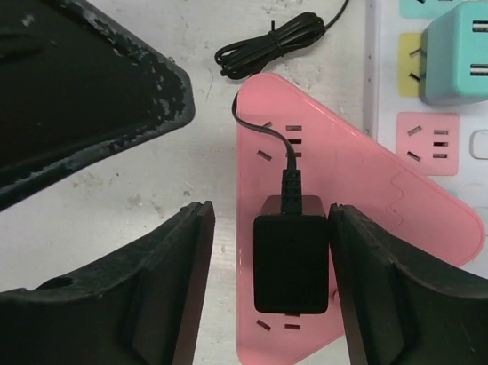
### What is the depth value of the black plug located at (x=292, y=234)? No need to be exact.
~13 centimeters.

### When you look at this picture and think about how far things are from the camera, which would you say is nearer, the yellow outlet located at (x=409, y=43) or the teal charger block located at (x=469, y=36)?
The teal charger block.

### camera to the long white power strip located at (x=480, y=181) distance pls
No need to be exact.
~21 centimeters.

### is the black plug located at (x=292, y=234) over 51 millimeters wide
No.

